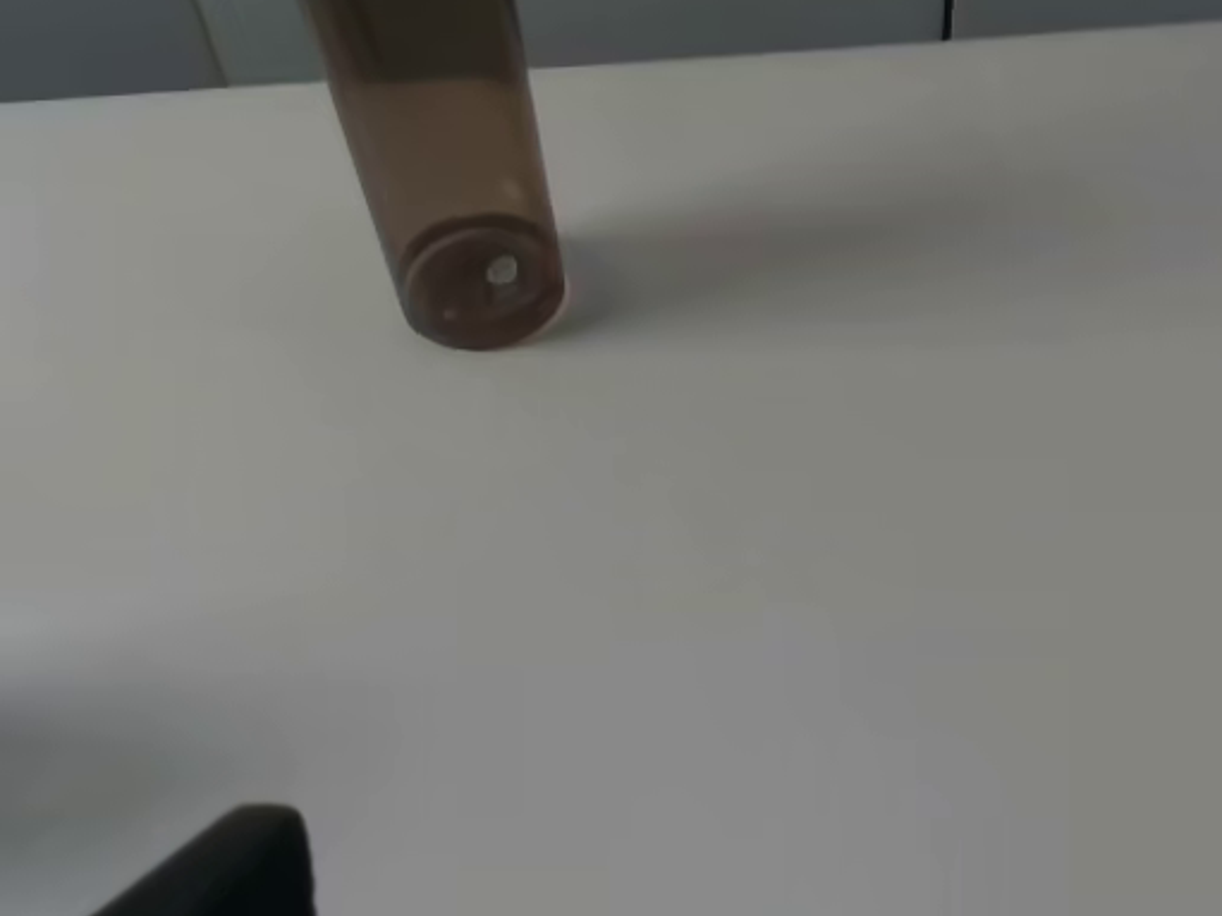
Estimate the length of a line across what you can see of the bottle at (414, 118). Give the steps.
True size ≈ 6.4 cm
Edge pixels: (345, 132), (529, 97)
Size in pixels = √((529 - 345)² + (132 - 97)²) = 187 px
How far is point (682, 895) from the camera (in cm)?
39.3
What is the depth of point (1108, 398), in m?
0.54
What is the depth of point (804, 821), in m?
0.41
